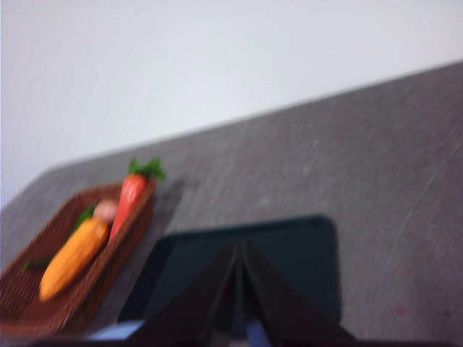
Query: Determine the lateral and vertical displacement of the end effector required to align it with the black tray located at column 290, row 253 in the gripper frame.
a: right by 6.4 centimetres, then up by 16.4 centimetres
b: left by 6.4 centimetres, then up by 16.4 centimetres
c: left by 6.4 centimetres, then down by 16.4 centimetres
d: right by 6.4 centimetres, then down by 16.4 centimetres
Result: d
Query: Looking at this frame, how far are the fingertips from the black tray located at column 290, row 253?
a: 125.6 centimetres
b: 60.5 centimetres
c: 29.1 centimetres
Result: c
